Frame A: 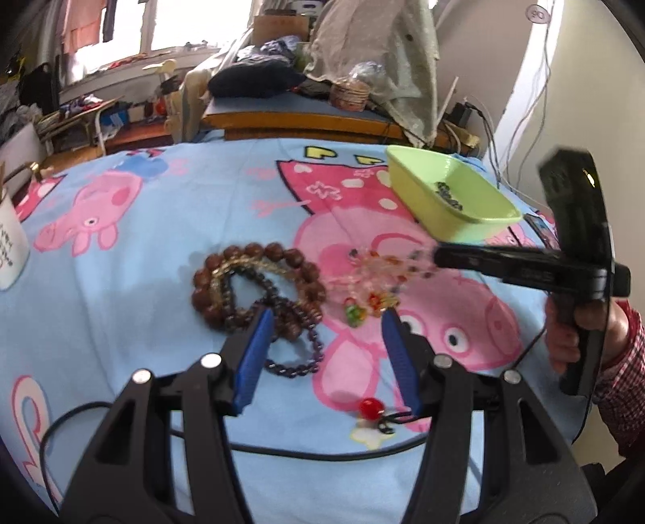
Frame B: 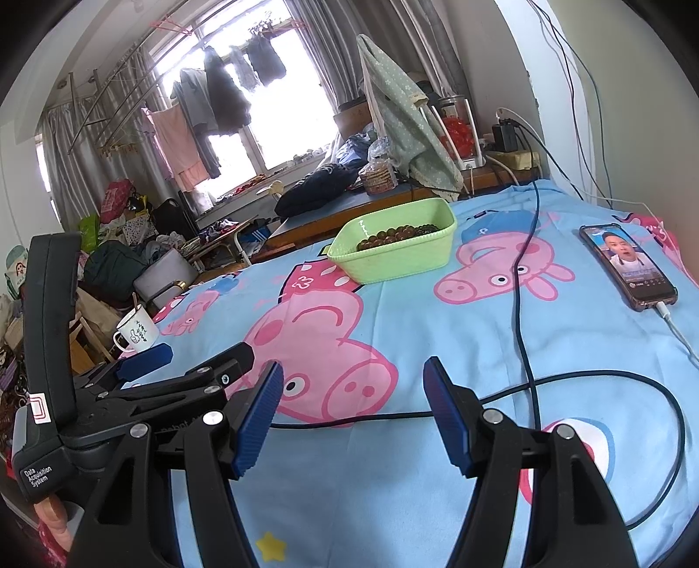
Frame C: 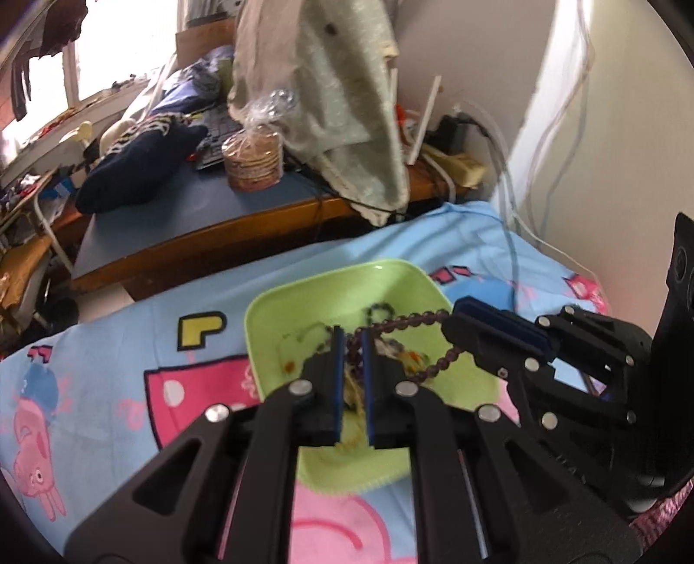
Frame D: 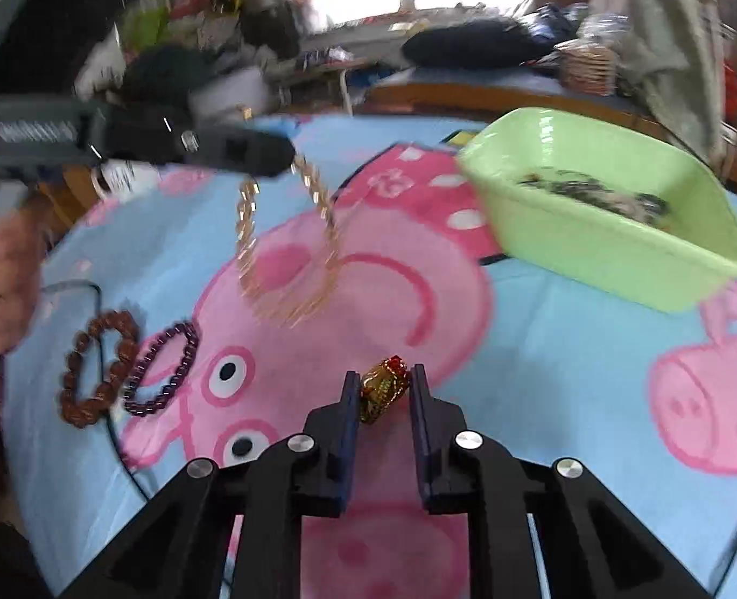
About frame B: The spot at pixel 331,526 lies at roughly 5.0 inches from the camera.
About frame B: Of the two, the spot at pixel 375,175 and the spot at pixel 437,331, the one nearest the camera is the spot at pixel 437,331.
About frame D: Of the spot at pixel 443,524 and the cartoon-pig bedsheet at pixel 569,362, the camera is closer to the spot at pixel 443,524.
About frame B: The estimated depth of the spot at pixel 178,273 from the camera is 64.8 inches.
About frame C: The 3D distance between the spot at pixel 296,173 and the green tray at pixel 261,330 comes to 9.6 inches.
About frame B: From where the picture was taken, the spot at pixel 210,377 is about 4.4 inches away.
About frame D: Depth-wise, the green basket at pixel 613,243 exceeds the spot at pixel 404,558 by 1.1 inches.
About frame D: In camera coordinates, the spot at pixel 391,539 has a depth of 3.7 inches.
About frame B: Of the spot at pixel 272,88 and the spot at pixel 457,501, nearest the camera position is the spot at pixel 457,501.
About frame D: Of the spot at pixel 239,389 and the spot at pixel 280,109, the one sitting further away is the spot at pixel 280,109.
